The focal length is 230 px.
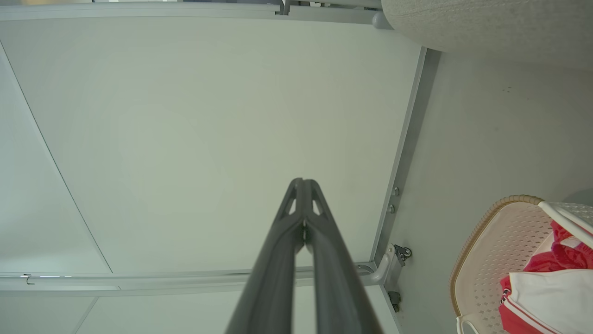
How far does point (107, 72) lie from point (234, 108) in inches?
14.06

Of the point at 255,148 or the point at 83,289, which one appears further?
the point at 83,289

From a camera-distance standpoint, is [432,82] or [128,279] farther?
[128,279]

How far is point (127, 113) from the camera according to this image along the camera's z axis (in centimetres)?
66.6

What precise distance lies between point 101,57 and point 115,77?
0.056m

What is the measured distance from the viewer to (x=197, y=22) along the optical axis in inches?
22.80

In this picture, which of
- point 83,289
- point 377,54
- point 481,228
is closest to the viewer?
point 481,228

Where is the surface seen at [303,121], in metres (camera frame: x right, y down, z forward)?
(0.023, -0.138, 0.714)

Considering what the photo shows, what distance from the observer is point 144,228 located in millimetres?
870

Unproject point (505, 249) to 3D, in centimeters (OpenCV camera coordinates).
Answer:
(36.6, 14.7, 38.4)

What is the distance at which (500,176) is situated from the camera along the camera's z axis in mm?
484

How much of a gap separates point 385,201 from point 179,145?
75.7 centimetres

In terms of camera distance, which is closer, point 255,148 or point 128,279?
point 255,148

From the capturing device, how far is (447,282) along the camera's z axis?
2.106 feet

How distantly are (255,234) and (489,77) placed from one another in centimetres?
87.7

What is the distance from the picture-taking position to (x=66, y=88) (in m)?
0.620

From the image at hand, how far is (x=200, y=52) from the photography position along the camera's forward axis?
0.612m

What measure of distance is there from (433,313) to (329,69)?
0.816 m

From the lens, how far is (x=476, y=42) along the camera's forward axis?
22.5 centimetres

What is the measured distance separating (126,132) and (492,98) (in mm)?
991

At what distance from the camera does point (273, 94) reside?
67.3 cm

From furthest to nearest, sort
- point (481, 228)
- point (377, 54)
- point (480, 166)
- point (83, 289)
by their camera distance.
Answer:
1. point (83, 289)
2. point (377, 54)
3. point (480, 166)
4. point (481, 228)

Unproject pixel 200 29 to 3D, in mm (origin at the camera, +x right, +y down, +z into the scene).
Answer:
(-251, -356, 588)
